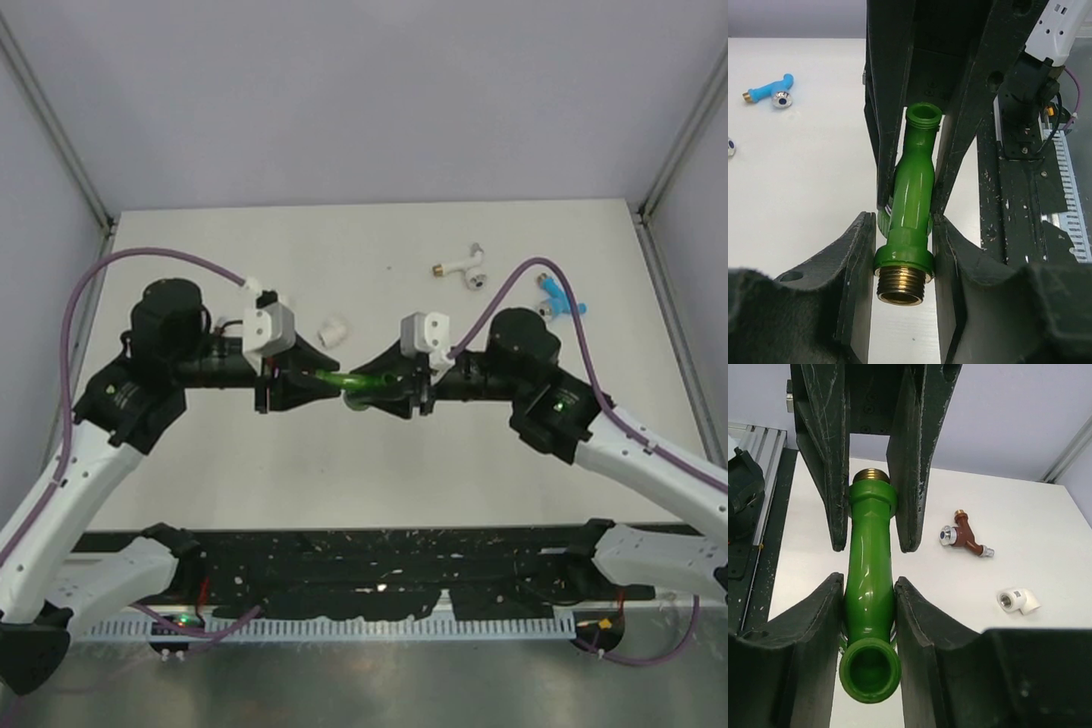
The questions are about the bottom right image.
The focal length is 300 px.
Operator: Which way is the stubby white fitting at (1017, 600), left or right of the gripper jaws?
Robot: right
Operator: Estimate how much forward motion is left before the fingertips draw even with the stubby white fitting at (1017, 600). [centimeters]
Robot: 16.4 cm
